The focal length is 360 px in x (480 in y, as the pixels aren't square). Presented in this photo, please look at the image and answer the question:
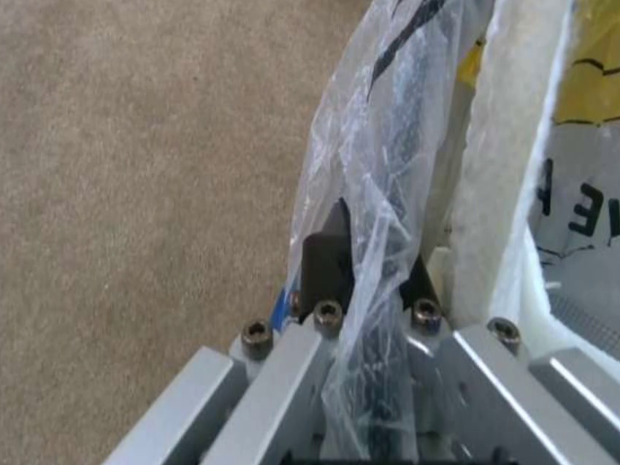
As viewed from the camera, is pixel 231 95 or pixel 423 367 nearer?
pixel 423 367

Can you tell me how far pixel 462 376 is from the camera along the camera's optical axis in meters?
0.08

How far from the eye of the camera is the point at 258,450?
0.205 ft

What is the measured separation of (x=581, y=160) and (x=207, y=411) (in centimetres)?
19.7

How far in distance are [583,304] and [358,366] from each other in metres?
0.17

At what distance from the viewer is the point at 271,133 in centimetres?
50.0

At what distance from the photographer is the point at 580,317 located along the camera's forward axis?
197mm

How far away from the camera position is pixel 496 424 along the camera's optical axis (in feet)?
0.24

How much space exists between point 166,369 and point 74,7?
1.309 feet

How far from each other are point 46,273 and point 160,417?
1.241 feet

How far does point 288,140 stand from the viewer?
1.651ft

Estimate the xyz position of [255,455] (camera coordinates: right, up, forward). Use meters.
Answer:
(-0.009, -0.029, 0.062)

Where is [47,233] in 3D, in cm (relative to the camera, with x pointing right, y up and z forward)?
(-27.5, -0.1, 38.0)

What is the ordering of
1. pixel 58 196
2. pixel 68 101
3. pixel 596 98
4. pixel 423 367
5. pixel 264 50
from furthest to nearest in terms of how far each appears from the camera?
1. pixel 264 50
2. pixel 68 101
3. pixel 58 196
4. pixel 596 98
5. pixel 423 367

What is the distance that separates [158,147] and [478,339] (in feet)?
1.45

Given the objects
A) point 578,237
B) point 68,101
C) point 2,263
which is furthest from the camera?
point 68,101

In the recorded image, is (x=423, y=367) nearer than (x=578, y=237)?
Yes

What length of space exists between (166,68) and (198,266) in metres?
0.23

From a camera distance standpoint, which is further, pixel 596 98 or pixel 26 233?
pixel 26 233

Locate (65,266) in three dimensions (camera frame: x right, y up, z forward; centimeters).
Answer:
(-25.1, -2.6, 37.3)

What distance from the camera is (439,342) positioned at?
3.74 inches

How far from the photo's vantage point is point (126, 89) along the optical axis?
18.38 inches

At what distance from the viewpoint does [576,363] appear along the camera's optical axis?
78 mm
